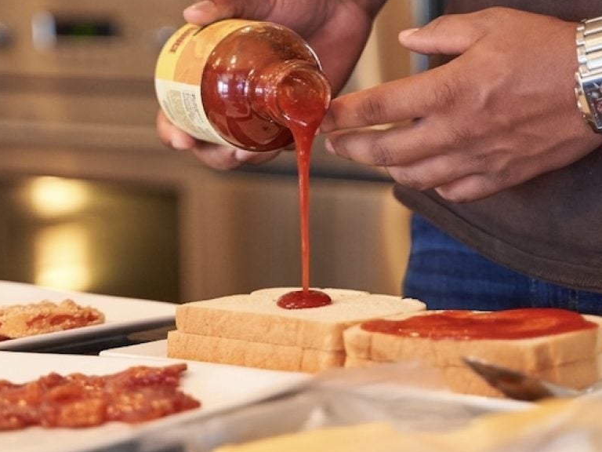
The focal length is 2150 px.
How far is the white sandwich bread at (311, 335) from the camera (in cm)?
116.6
